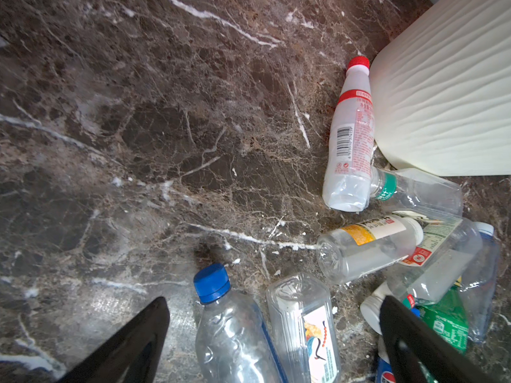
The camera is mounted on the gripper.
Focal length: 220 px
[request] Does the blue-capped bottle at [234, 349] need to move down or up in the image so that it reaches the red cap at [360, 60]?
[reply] up
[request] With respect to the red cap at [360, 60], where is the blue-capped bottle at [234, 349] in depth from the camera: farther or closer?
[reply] closer
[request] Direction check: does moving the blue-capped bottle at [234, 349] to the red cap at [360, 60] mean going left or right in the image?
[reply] right
